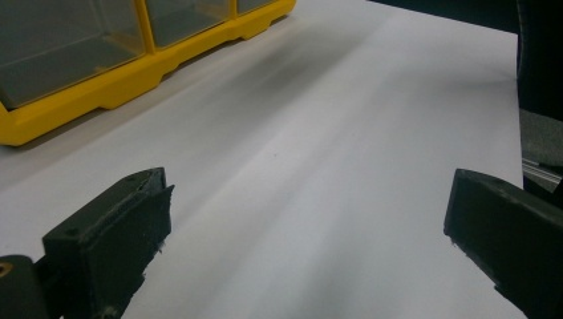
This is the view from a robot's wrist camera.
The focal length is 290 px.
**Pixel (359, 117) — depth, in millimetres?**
Approx. 256 mm

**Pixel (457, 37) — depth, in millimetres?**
Approx. 417 mm

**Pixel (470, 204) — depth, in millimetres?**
Approx. 68 mm

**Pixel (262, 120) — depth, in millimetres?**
Approx. 243 mm

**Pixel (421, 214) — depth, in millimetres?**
Approx. 185 mm

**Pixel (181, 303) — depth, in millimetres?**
Approx. 138 mm

